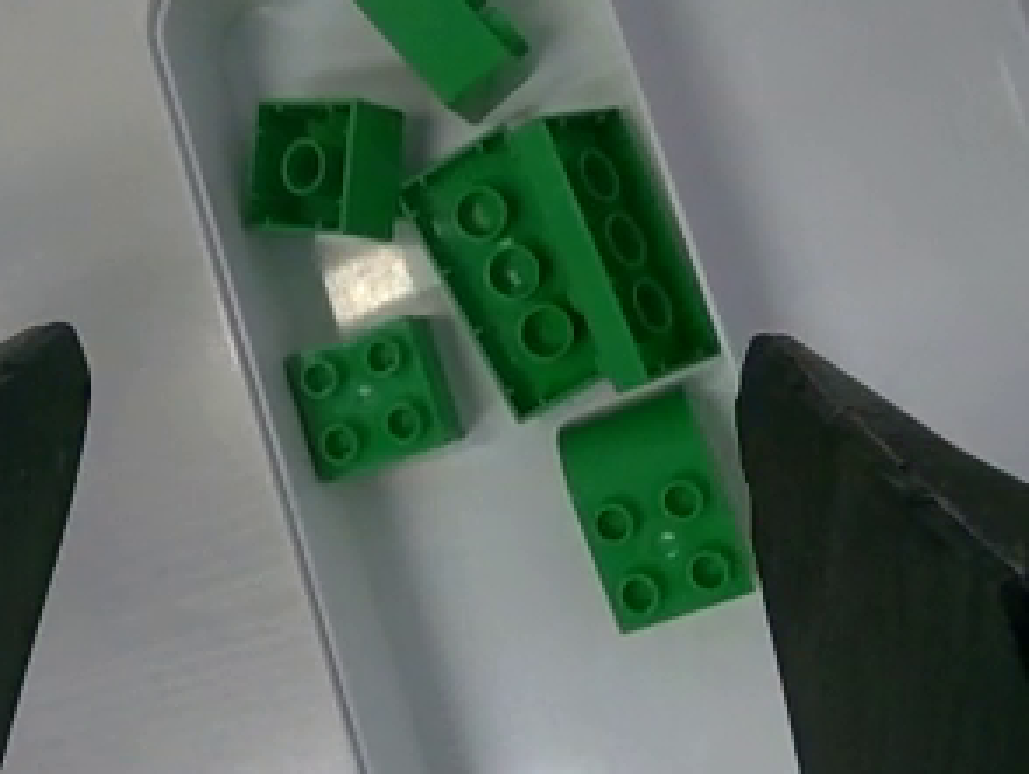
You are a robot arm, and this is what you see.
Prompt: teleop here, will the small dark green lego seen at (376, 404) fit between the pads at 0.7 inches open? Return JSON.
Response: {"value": false}

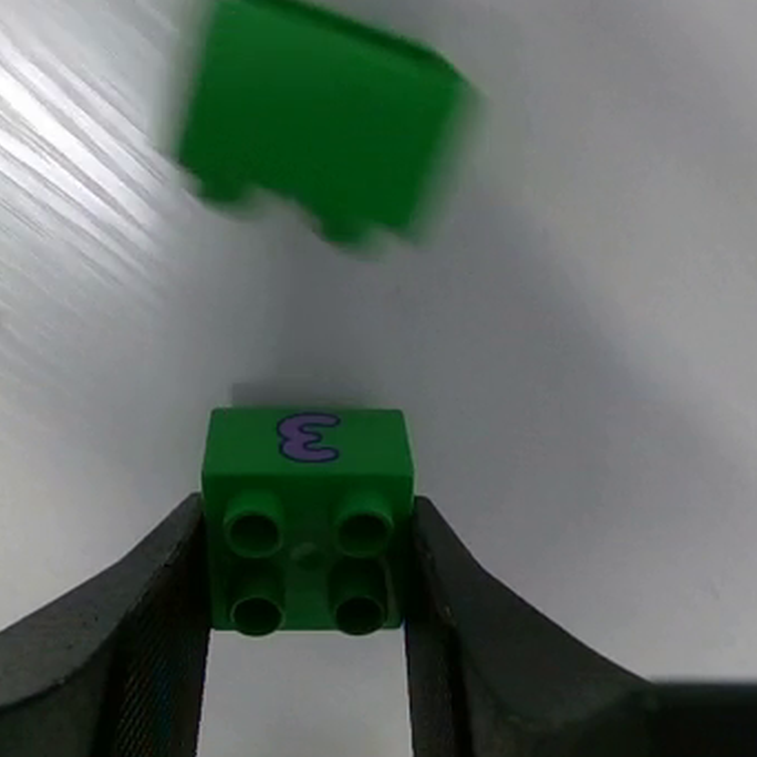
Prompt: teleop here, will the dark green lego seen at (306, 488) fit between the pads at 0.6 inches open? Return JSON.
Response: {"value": false}

